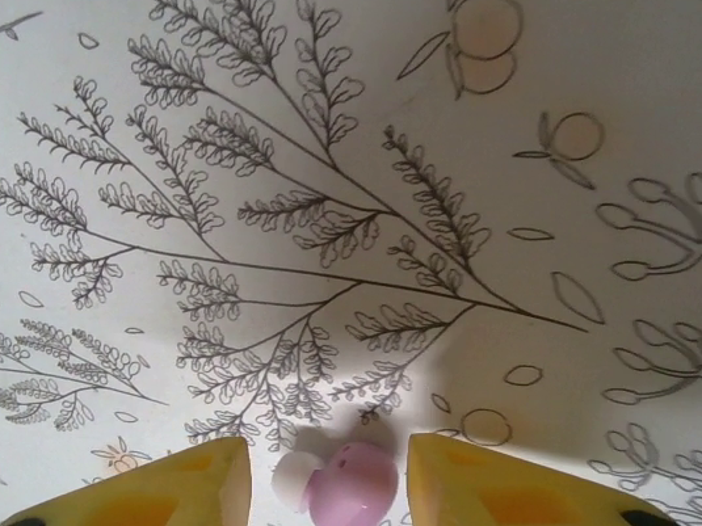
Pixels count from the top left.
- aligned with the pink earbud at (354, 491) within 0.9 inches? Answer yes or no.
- yes
